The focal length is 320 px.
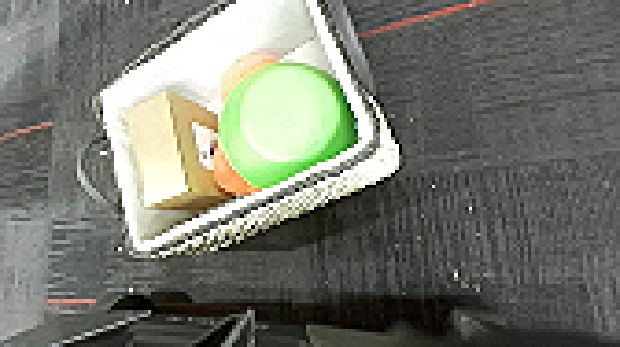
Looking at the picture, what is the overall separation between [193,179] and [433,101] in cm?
37.7

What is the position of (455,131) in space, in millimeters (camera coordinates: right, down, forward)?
(225, -66, 468)

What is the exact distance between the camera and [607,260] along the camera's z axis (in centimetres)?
38.2

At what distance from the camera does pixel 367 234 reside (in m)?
0.50

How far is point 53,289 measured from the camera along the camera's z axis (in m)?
0.77

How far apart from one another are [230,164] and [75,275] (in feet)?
1.79

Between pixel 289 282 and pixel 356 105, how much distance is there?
1.063ft

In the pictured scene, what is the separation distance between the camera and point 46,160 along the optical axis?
84.4cm

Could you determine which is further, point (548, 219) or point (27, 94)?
point (27, 94)

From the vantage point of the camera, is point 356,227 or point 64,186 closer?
point 356,227

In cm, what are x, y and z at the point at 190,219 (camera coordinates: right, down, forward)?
(-19.8, 7.7, 57.3)

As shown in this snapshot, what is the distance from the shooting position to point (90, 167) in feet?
2.53

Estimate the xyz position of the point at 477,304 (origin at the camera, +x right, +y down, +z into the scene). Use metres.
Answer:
(0.237, 0.172, 0.429)

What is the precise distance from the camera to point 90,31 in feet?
2.76

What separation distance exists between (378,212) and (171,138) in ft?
1.08

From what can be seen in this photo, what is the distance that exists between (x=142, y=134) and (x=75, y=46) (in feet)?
1.92

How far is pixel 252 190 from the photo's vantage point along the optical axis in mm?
500

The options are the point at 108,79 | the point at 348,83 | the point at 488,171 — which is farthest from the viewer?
the point at 108,79

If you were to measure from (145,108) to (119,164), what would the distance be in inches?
3.71

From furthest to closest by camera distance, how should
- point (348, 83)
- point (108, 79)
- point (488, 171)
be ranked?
1. point (108, 79)
2. point (488, 171)
3. point (348, 83)

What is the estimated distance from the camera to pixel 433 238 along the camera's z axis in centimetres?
46.1

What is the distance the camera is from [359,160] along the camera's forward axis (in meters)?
0.35

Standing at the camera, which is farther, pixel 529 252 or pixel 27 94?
pixel 27 94
